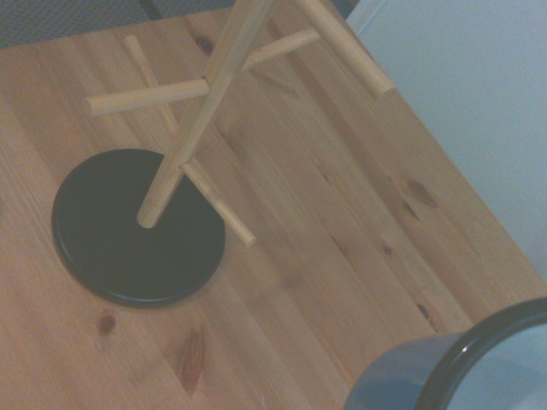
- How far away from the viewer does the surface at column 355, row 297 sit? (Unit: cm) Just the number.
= 55.5
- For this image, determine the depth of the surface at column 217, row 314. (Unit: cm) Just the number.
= 47.4
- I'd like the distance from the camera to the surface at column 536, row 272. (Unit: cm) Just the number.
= 71.8
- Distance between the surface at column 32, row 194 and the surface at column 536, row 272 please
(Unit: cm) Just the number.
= 63.7
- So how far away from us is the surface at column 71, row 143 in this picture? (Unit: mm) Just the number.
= 492
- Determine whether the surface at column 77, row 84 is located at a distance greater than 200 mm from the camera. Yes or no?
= Yes.
